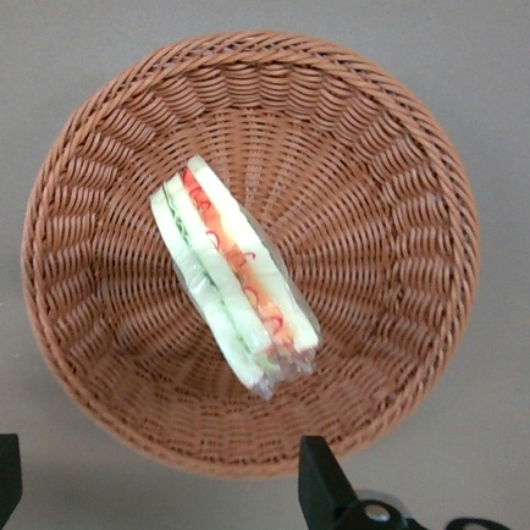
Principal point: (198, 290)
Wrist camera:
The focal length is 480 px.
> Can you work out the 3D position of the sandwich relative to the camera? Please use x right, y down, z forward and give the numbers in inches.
[0.7, -0.3, 10.1]
